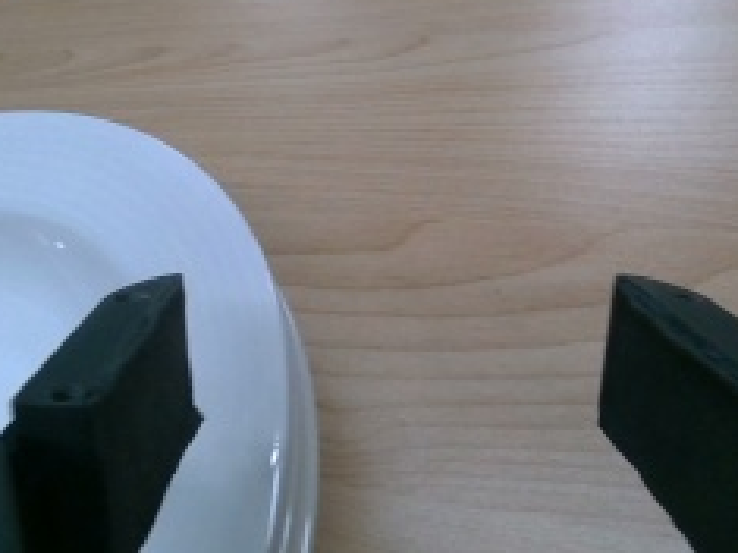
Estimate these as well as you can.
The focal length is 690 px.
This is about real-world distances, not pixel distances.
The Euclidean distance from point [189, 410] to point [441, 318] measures 3.6 inches.
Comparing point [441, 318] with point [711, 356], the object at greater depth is point [441, 318].
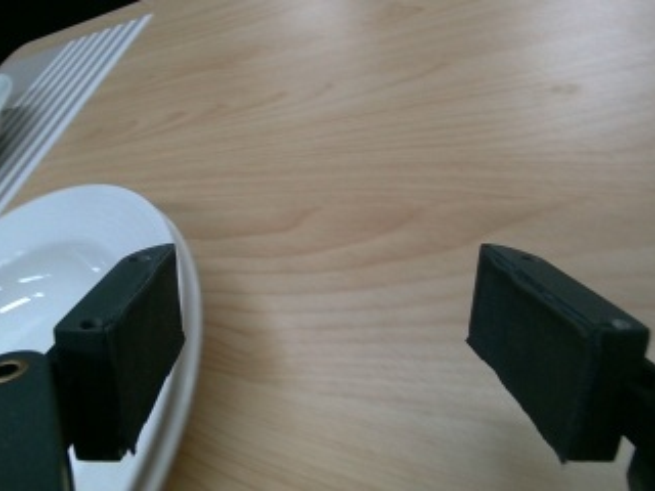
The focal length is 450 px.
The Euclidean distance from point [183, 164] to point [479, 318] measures 9.0 inches.
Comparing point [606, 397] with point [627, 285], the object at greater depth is point [627, 285].
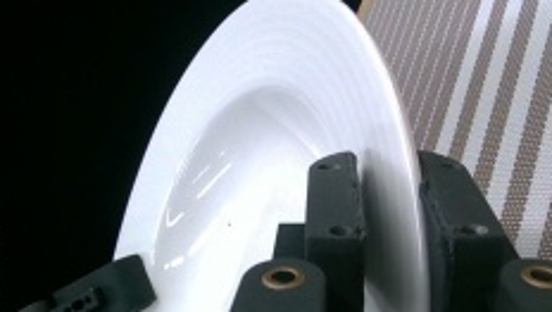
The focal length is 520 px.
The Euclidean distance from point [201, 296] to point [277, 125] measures 3.3 inches.
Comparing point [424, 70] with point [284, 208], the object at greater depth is point [424, 70].
